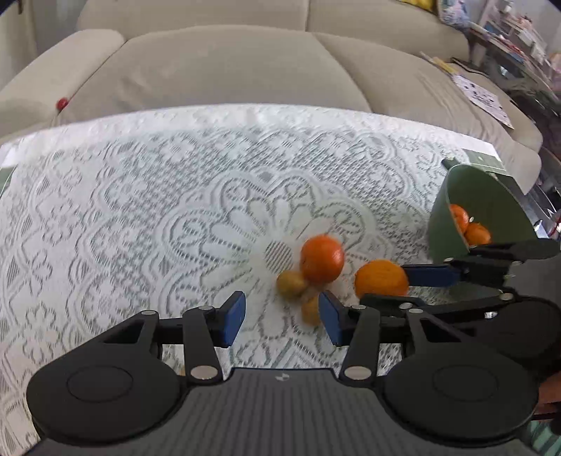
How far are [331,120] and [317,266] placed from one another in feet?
0.959

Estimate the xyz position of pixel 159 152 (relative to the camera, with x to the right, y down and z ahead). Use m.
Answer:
(-0.165, -0.110, 0.314)

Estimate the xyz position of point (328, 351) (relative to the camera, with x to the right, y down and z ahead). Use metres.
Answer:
(0.041, 0.103, 0.212)

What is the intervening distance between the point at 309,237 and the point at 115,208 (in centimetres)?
22.4

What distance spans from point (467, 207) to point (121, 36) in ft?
3.969

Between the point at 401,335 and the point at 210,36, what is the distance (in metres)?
0.858

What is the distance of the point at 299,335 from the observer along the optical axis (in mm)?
216

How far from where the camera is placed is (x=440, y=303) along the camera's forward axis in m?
0.250

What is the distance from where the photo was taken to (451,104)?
23.38 inches

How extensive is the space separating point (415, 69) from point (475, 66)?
2.618ft

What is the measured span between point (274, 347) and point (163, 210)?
0.183m

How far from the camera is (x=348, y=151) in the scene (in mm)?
365

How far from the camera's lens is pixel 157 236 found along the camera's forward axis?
24.9cm

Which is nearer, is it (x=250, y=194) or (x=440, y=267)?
(x=440, y=267)

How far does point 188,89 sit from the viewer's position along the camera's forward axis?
1.375 feet

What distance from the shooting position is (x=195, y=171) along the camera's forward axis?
30.4cm

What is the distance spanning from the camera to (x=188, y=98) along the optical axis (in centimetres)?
40.6

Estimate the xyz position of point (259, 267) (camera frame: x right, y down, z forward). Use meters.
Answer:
(-0.021, 0.031, 0.247)

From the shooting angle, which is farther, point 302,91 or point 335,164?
point 302,91

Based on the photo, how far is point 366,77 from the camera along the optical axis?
1.895 ft

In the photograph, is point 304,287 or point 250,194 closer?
point 304,287

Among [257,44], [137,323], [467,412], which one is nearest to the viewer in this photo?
[467,412]

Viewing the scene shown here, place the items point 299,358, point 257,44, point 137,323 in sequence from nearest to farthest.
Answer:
point 137,323, point 299,358, point 257,44
